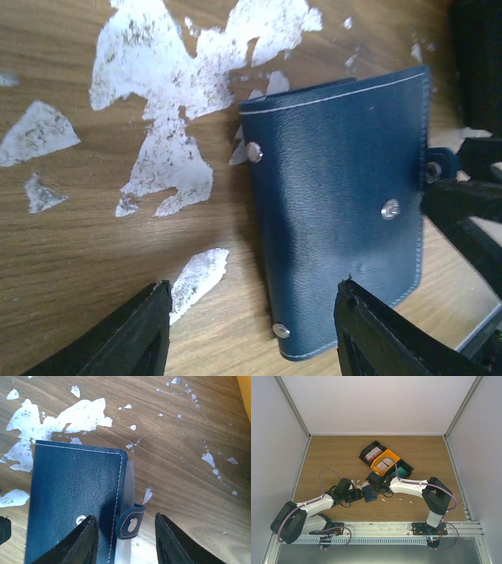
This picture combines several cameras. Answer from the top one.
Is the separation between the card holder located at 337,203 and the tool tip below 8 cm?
yes

